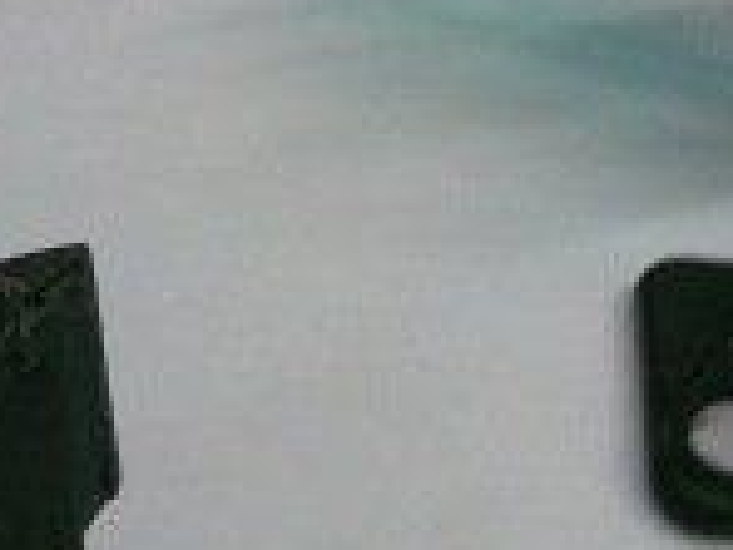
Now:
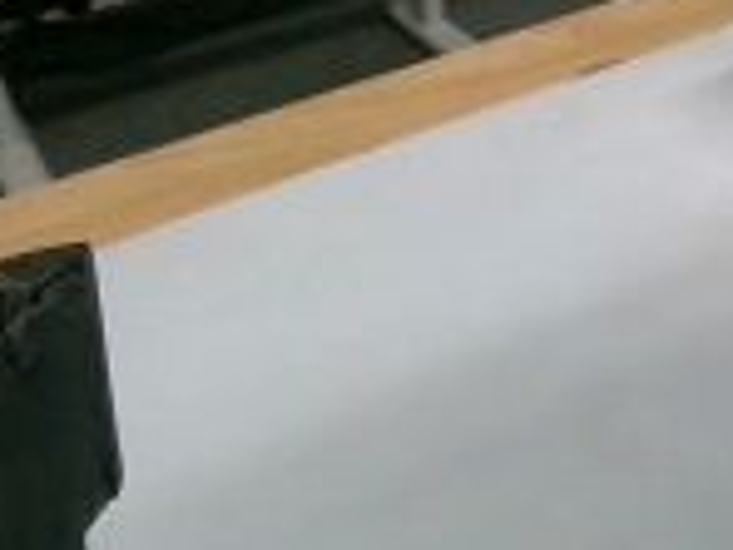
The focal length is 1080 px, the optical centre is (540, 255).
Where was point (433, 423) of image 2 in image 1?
[671, 64]
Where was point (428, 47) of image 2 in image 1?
out of view
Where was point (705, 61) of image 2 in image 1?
out of view
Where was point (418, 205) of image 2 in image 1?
out of view
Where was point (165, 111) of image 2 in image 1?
out of view
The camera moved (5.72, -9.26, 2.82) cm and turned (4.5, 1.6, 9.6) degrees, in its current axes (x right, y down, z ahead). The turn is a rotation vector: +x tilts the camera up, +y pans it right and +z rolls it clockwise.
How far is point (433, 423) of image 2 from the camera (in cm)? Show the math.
In image 1: (671, 64)
Lens distortion: small
With the camera's turn undone = (671, 64) rotated by (-4.5, -1.6, -9.6) degrees = (613, 134)
Disparity in y = 134 − 423 = -289 px
Pixels from centre = 134 − 255 = -121 px
Depth = (focal length × move down − pixels from centre × move ahead) / disparity = (1080 × (-9.26) − (-121) × 2.82) / (-289) = (-10000.8 − (-341.22)) / (-289) = -9659.58 / (-289) = 33.4 cm
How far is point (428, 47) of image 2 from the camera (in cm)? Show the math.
In image 1: out of view, so can't triangulate
Depth by eye ≈ 198.0 cm
